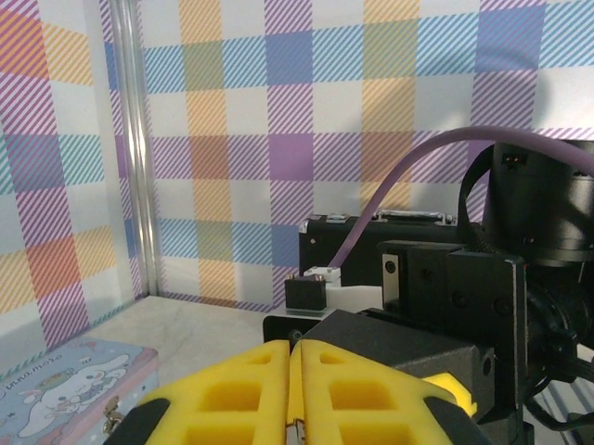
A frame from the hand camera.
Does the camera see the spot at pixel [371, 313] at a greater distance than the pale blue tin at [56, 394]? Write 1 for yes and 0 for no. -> 0
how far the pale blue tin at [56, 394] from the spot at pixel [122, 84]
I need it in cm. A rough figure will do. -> Roughly 60 cm in a straight line.
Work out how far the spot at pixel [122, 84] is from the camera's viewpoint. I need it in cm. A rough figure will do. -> The spot at pixel [122, 84] sits about 74 cm away.
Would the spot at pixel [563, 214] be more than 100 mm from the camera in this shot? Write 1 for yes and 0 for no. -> 1
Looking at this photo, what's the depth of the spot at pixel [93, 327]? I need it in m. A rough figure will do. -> About 0.69 m from the camera.
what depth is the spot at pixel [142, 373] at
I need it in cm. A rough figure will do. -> Estimated at 41 cm.
